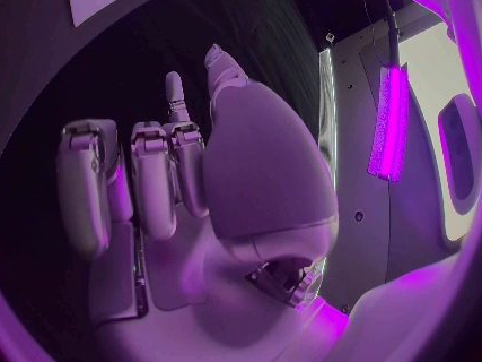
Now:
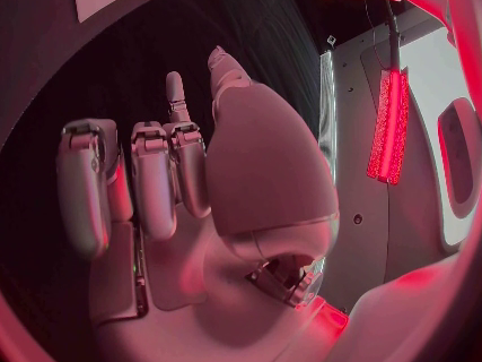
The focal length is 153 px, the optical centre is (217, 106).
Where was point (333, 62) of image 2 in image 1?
[332, 60]
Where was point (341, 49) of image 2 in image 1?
[340, 46]
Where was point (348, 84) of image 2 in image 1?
[347, 81]
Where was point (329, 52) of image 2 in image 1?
[327, 50]
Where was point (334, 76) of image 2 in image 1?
[333, 73]
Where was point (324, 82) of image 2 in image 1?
[323, 79]
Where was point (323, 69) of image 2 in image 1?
[322, 67]
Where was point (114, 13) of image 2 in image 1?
[110, 15]
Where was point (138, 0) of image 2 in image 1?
[134, 2]
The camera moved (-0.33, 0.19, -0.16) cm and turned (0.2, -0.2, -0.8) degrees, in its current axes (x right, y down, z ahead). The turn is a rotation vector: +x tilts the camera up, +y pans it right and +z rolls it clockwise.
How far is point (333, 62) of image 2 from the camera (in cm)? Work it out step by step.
Match in image 1: (332, 60)
Lens distortion: too large to triangulate
Depth ≈ 211.5 cm
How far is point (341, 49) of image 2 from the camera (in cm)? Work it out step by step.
Match in image 1: (340, 46)
Lens distortion: too large to triangulate
Depth ≈ 212.1 cm
